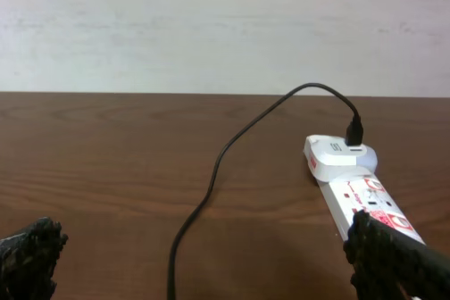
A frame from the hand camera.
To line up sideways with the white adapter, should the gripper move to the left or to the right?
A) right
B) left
A) right
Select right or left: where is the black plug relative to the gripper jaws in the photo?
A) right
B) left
A) right
